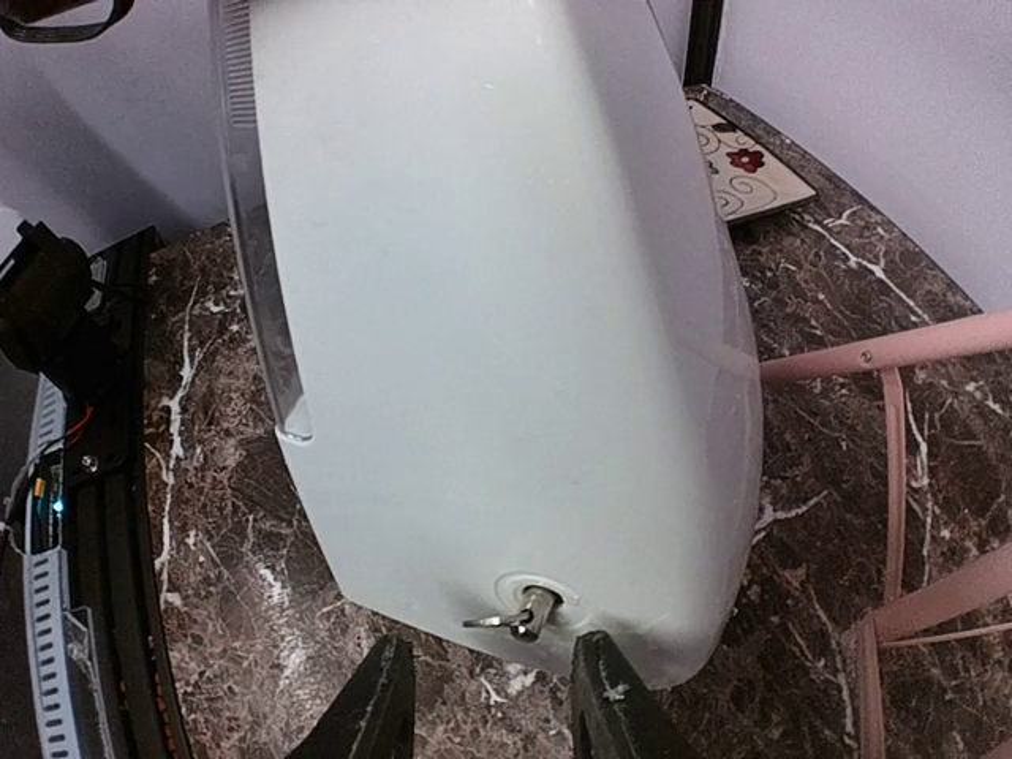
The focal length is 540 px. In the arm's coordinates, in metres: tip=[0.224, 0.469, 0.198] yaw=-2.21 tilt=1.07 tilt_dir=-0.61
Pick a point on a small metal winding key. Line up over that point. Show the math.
Small metal winding key: pixel (530, 607)
Spot straight below the gripper: (513, 697)
Gap right in the picture ≈ 0.007 m
Gap up in the picture ≈ 0.009 m
Picture right, in the arm's axes = (cos(yaw), sin(yaw)) = (cos(-2.21), sin(-2.21)) = (-0.597, -0.803)
Picture up, in the arm's axes = (-sin(yaw), cos(yaw)) = (0.803, -0.597)
Move = gap right × picture right + gap up × picture up = 0.007 × (-0.597, -0.803) + 0.009 × (0.803, -0.597) = (0.003, -0.011) m
Goal = tip + move = (0.224, 0.469) + (0.003, -0.011) = (0.227, 0.458) m
Distance to move = √(0.003² + (-0.011)²) = 0.011 m
Lined up already (within 0.02 m)? 0.011 < 0.02, so yes
